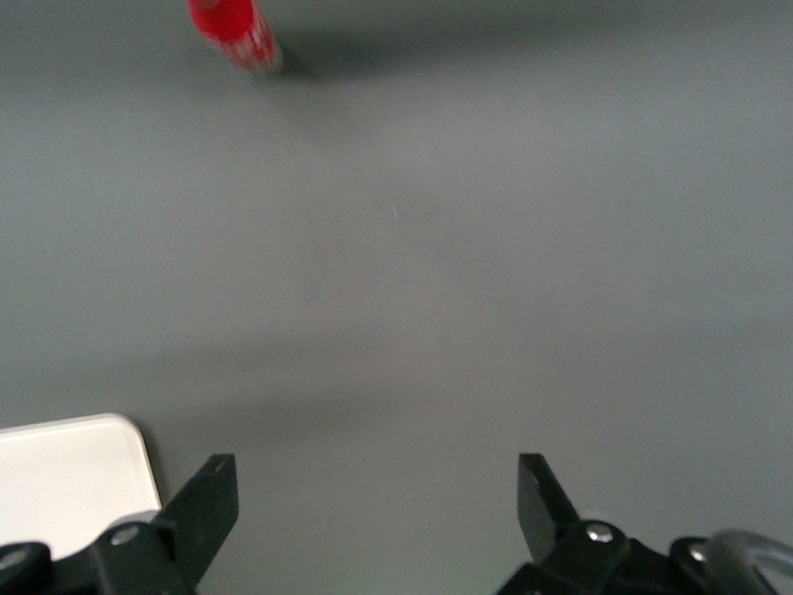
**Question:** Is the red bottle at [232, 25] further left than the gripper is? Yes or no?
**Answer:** yes

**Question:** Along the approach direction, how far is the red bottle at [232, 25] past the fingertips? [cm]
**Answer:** Counting only the direction the gripper points, the red bottle at [232, 25] is ahead of the jaw tips by 24.5 centimeters.

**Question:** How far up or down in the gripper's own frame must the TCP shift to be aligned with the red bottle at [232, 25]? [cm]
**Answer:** In the gripper's frame, the vertical correction needed to align with the red bottle at [232, 25] is 23.6 centimeters up.

